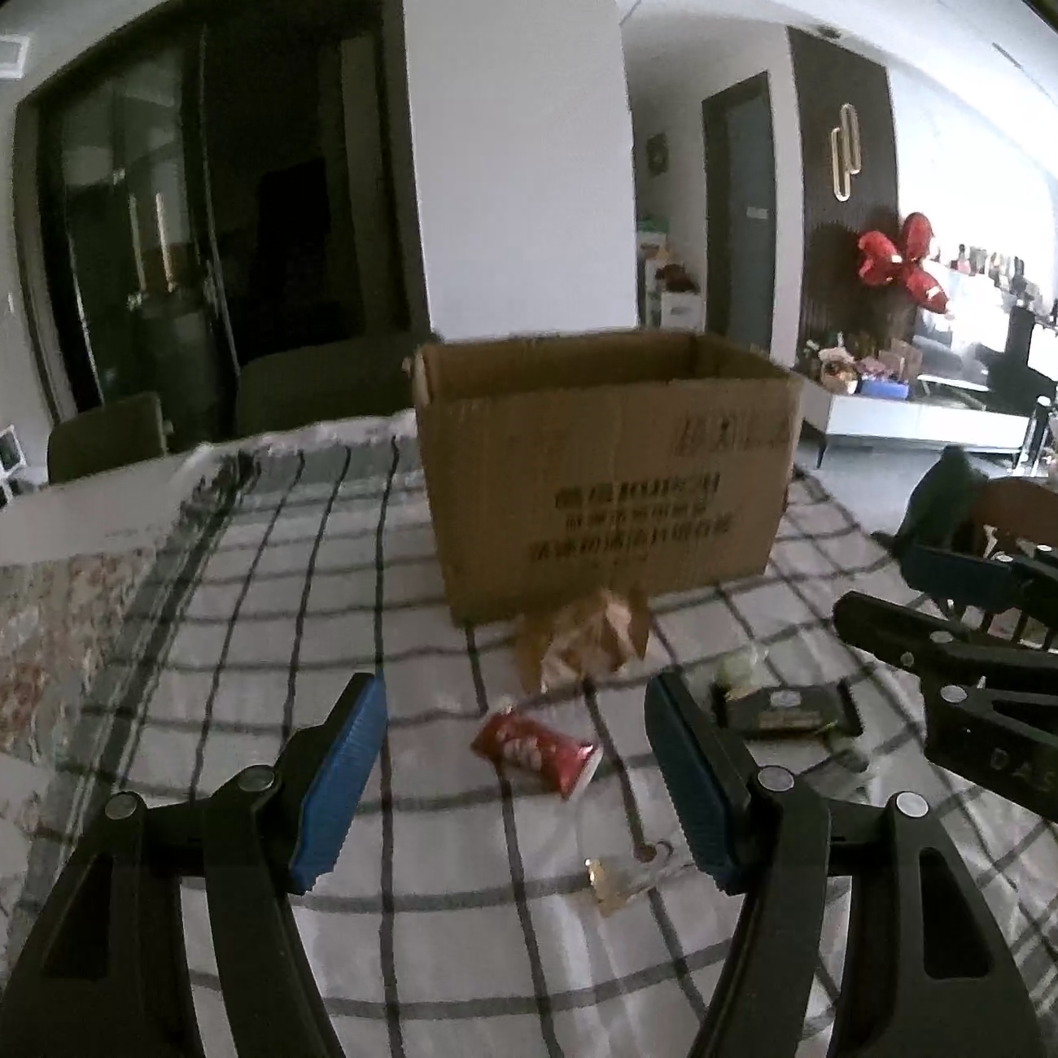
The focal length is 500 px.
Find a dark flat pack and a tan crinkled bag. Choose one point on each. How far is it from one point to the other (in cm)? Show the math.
Dark flat pack: at (786, 713), depth ~ 23.0 cm
Tan crinkled bag: at (587, 640), depth ~ 26.5 cm
Offset across the image ~ 11.3 cm
Depth offset = 26.5 - 23.0 = 3.5 cm
Straight-line distance = sqrt(offset across the image**2 + depth offset**2) = sqrt(11.3**2 + 3.5**2) = 11.8 cm
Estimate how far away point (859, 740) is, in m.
0.212
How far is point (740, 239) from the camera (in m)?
2.430
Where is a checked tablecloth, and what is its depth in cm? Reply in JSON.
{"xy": [326, 570], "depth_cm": 38.0}
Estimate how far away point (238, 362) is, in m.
1.410
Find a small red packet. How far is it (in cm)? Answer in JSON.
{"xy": [534, 747], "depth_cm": 22.4}
